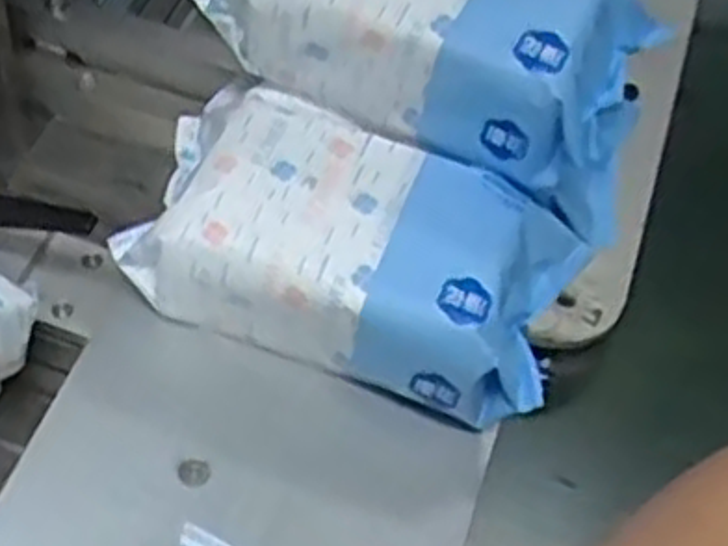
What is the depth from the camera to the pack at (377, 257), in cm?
52.2
